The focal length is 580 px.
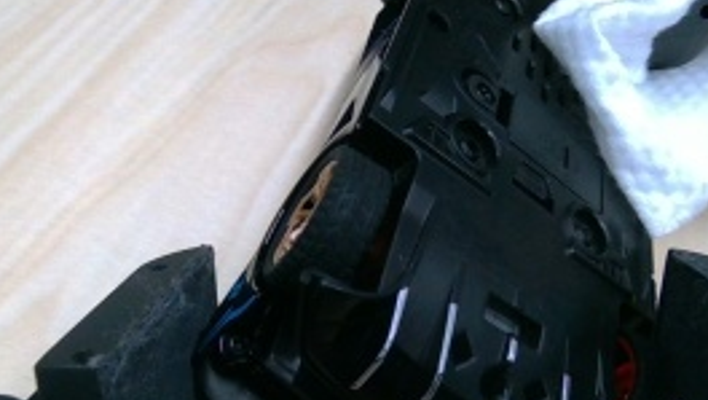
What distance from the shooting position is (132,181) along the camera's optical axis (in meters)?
0.146

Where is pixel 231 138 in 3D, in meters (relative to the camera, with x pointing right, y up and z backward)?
(-0.032, 0.016, -0.156)

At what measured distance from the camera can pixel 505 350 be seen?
72 millimetres

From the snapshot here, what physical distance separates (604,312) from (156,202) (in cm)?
10.5

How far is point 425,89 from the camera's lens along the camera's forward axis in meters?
0.088

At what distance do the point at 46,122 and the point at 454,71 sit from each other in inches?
4.51

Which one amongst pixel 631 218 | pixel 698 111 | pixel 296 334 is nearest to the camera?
pixel 296 334

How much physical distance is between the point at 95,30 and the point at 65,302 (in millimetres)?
89

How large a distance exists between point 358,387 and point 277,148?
0.313ft

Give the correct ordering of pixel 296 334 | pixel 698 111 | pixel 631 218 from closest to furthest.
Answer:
1. pixel 296 334
2. pixel 631 218
3. pixel 698 111

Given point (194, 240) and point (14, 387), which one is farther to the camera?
point (194, 240)

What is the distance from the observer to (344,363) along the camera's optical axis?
0.226ft

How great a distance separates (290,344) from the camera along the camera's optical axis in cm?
7.4

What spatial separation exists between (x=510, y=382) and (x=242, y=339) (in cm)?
3.5

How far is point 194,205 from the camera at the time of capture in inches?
5.62

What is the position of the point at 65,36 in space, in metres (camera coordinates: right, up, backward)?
(-0.083, 0.047, -0.176)

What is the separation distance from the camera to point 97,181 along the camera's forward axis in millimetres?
146

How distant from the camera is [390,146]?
8.2 centimetres

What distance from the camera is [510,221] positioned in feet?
0.271

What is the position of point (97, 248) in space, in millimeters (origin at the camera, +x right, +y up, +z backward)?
(-58, -11, -135)

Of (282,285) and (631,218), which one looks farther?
(631,218)

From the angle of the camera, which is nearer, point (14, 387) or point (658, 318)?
point (658, 318)
